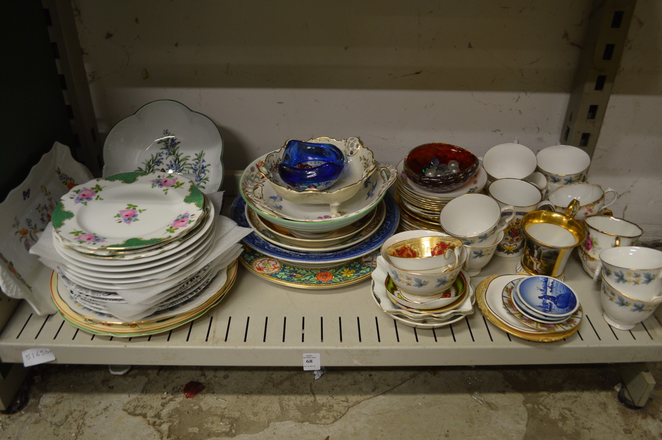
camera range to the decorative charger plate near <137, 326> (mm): 812
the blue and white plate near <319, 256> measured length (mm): 226
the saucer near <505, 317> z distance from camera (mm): 826
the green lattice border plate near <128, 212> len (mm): 217
